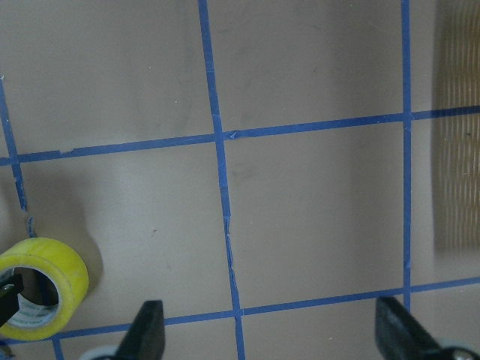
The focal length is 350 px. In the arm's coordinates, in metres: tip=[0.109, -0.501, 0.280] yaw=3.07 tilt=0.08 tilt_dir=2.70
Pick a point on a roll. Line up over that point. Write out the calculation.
Roll: at (46, 255)
Where the gripper would land: (236, 197)
Offset right in the image ≈ -0.222 m
Offset up in the image ≈ -0.051 m
Image right, in the arm's axes = (cos(yaw), sin(yaw)) = (cos(3.07), sin(3.07)) = (-0.997, 0.072)
Image up, in the arm's axes = (-sin(yaw), cos(yaw)) = (-0.072, -0.997)
Move = offset right * image right + offset up * image up = -0.222 * (-0.997, 0.072) + (-0.051) * (-0.072, -0.997) = (0.225, 0.035) m
New position = tip + move = (0.109, -0.501) + (0.225, 0.035) = (0.334, -0.466) m
Length of the move = sqrt(0.225^2 + 0.035^2) = 0.228 m
Lined up before moving (within 0.02 m)? 0.228 >= 0.02, so no
